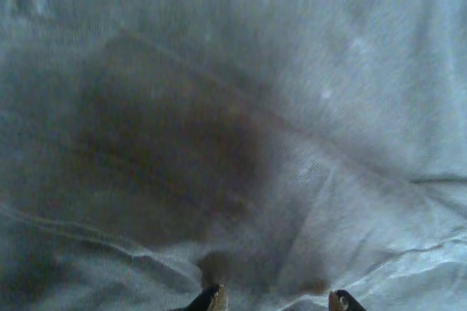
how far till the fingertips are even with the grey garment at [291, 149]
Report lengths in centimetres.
4.2 cm
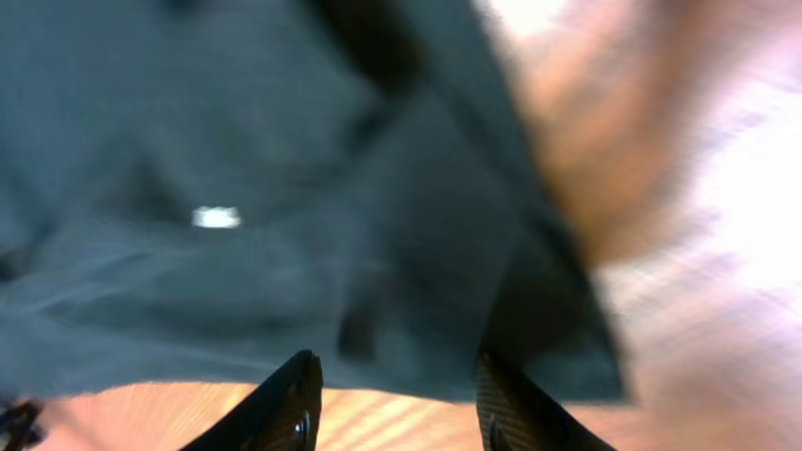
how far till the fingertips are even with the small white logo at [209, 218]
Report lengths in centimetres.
4.5 cm
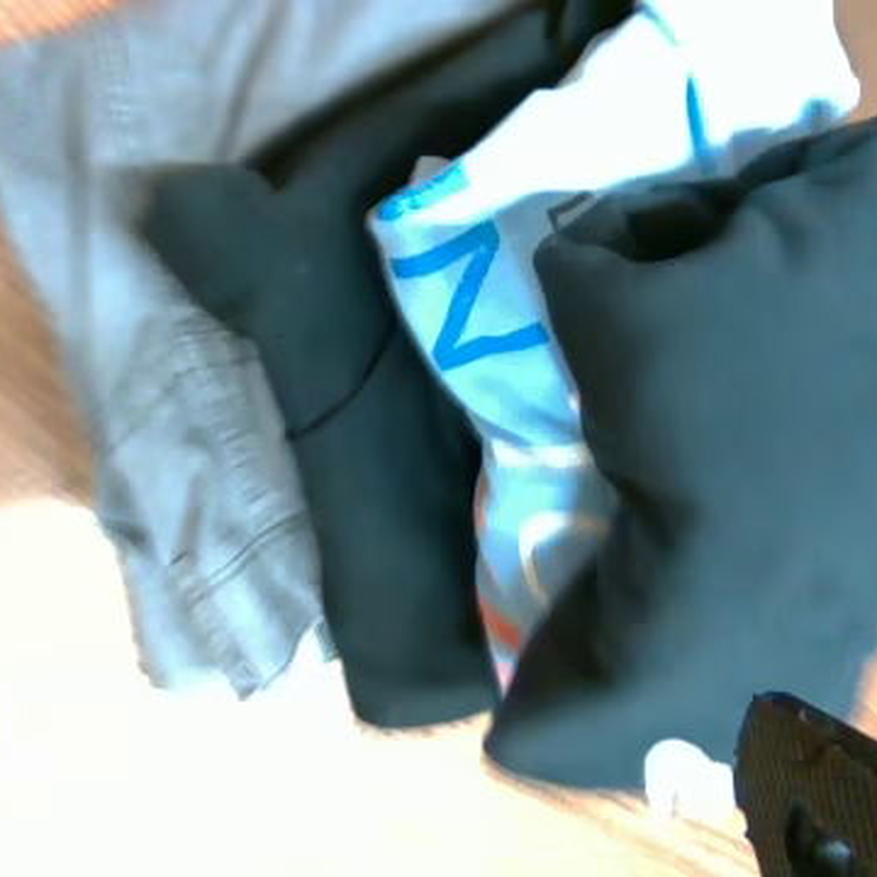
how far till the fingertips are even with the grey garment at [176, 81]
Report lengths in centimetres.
19.7 cm
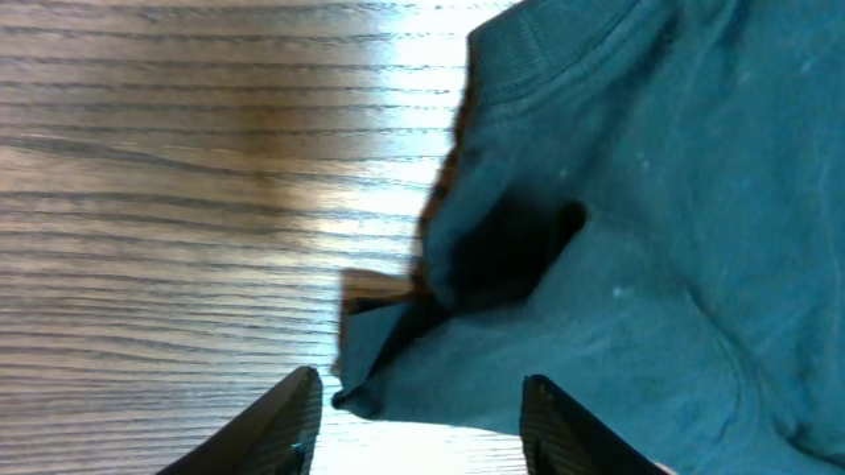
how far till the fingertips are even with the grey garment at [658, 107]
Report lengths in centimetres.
5.9 cm
